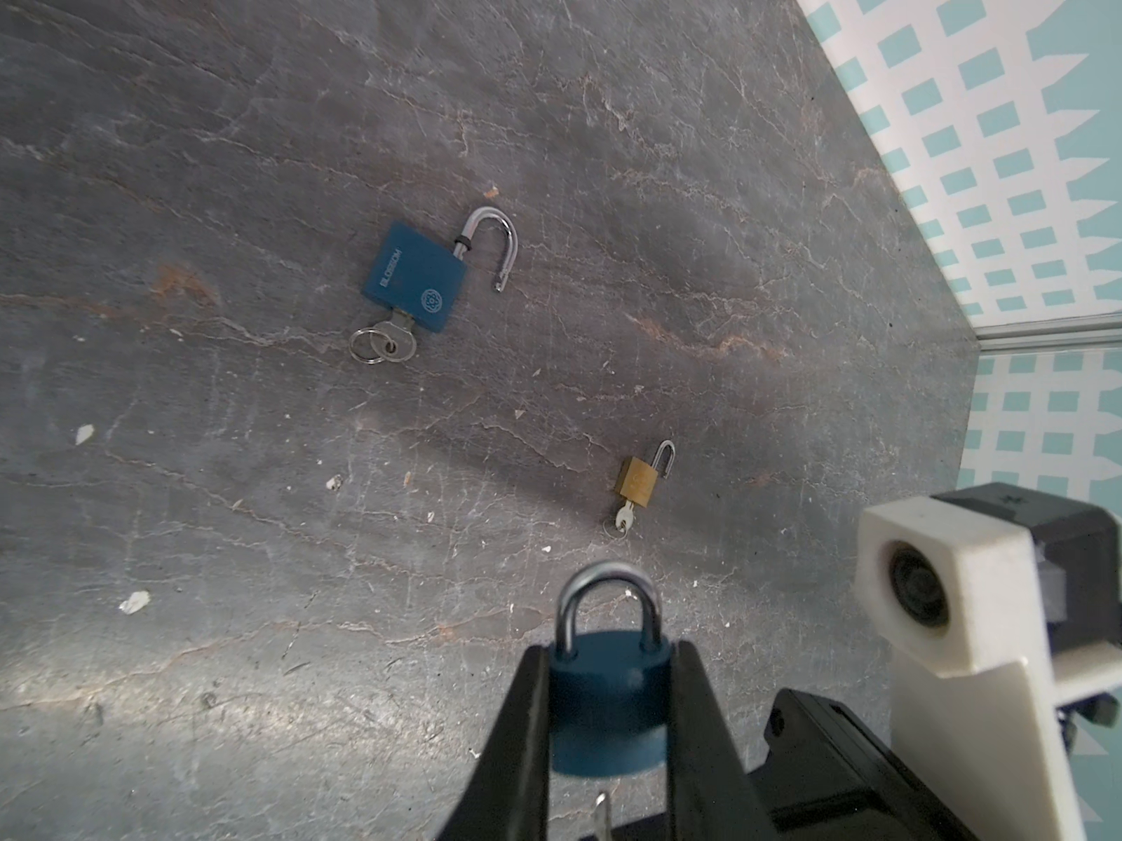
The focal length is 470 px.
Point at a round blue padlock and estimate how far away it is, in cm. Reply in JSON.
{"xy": [609, 667], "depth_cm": 8.5}
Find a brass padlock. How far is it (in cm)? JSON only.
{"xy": [637, 477], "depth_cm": 30.3}
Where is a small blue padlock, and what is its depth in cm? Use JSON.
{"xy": [418, 275], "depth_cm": 21.8}
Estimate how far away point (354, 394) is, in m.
0.215
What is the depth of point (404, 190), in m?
0.227
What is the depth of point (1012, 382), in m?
0.710
